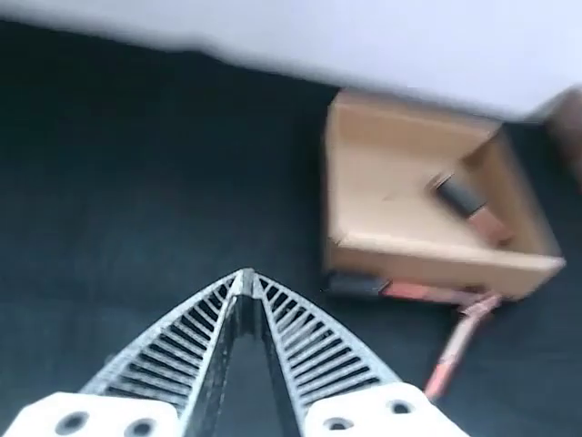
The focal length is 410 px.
**Question:** Which of these is closer to the viewer: the point at column 57, row 410 or the point at column 568, row 287?
Options: the point at column 57, row 410 | the point at column 568, row 287
**Answer:** the point at column 57, row 410

**Question:** what is distance of the point at column 164, row 382 to the camera
Options: 0.153m | 0.084m | 0.025m | 0.046m
**Answer:** 0.084m

**Question:** How much distance lies between the point at column 568, row 287 and the point at column 164, row 382, point to point?
Options: 0.308m | 0.214m
**Answer:** 0.308m

